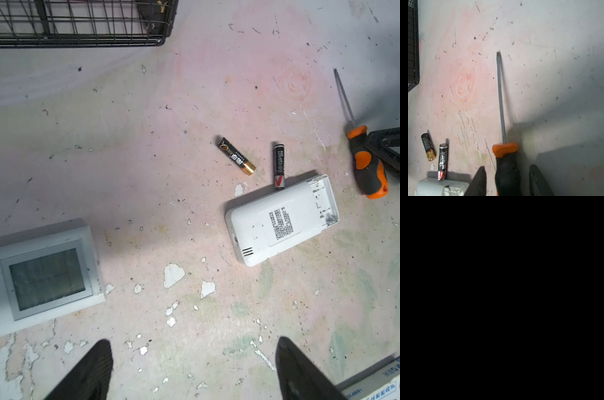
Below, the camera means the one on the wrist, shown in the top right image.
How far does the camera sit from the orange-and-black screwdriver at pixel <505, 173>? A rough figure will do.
4 in
